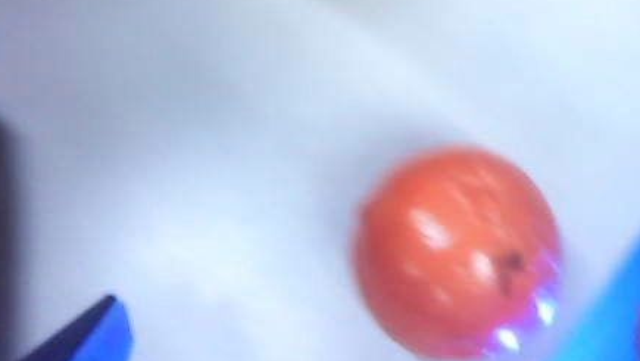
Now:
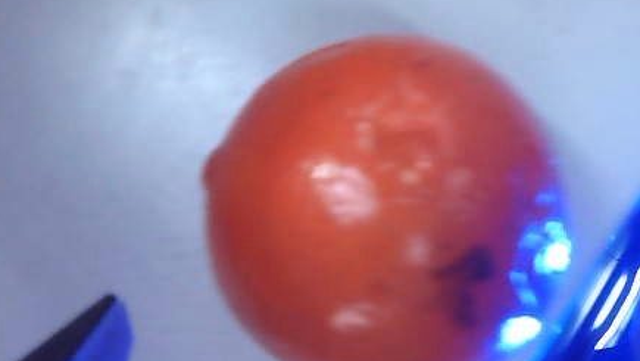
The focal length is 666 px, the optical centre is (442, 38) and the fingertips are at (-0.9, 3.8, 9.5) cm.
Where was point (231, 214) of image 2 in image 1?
[379, 233]
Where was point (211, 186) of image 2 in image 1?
[366, 215]
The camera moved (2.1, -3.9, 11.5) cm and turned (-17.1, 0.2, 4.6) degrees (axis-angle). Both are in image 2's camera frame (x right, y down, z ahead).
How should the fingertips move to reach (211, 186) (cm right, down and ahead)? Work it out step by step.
In image 1: (366, 215)
Lens distortion: small
Without the rotation = (366, 215) rotated by (17.1, -0.2, -4.6) degrees = (372, 18)
Shift in y = 18 - 186 = -168 px
Pixels from centre = 18 - 38 = -20 px
Depth = (focal length * move down - pixels from centre * move ahead) / shift = (666 * (-3.9) - (-20) * 11.5) / (-168) = (-2597.4 - (-230)) / (-168) = -2367.4 / (-168) = 14.1 cm
Right of the camera = (x - centre x) * depth / focal length = (211 - 442) * 14.1 / 666 = -4.9 cm
Down from the camera = (y - centre y) * depth / focal length = (186 - 38) * 14.1 / 666 = 3.1 cm
From the fingertips = (right, down, depth) - fingertips = (-4.9, 3.1, 14.1) - (-0.9, 3.8, 9.5) = (-4.0, -0.7, 4.6) cm
Between the fingers? no
